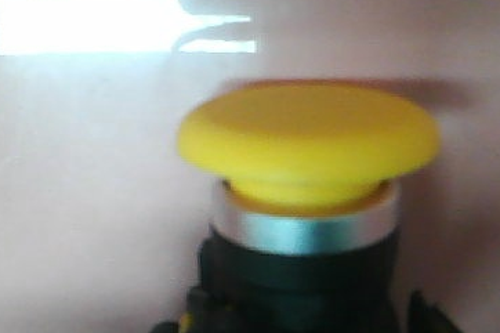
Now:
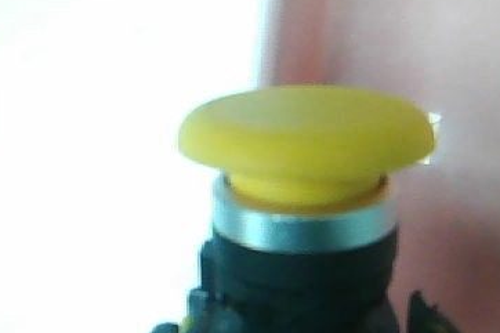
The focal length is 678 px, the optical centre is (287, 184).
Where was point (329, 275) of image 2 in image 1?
moved
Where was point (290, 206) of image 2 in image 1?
moved
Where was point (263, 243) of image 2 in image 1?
moved
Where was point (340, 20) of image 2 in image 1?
out of view
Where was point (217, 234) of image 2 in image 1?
moved
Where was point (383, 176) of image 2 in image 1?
moved
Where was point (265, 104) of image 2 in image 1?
moved
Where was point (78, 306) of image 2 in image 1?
out of view
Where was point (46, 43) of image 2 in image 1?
out of view
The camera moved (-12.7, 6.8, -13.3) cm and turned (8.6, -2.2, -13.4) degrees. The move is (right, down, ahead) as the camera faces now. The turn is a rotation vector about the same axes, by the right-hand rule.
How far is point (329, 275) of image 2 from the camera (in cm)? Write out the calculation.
Same point in image 1: it moved, so can't triangulate
Depth by eye: about 9.3 cm
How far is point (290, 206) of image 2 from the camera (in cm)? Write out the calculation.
Same point in image 1: it moved, so can't triangulate
Depth by eye: about 9.2 cm
